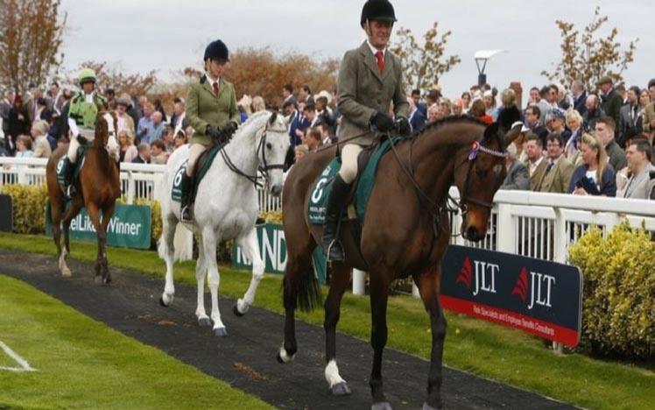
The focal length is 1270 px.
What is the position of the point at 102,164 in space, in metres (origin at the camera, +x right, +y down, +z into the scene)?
(-2.91, -0.53, 16.42)

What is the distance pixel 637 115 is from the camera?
16.8 meters

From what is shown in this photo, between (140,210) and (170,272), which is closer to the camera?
(170,272)

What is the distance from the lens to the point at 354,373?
1018 centimetres

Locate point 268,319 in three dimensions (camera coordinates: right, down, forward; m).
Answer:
(-0.61, 1.19, 13.13)

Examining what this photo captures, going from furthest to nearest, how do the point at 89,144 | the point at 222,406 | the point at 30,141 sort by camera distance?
1. the point at 30,141
2. the point at 89,144
3. the point at 222,406

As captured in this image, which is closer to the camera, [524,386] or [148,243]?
[524,386]

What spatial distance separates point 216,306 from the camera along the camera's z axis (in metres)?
12.2

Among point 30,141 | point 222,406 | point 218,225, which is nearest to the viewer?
point 222,406

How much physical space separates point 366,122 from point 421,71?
24.5 m

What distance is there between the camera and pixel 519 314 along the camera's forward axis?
11.2m

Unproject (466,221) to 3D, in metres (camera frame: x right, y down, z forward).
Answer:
(0.92, 0.11, 8.41)

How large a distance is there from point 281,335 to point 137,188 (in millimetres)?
8649

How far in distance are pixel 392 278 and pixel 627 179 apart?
478 centimetres

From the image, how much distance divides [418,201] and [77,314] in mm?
5492

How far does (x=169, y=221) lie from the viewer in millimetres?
13992

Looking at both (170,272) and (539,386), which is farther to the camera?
(170,272)

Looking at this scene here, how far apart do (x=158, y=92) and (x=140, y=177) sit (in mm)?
31614

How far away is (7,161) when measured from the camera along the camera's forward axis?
2361cm

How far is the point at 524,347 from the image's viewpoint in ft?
36.4

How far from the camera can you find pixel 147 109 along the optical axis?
24562 mm

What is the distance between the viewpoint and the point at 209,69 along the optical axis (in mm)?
13031

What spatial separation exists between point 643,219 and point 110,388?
4453 mm
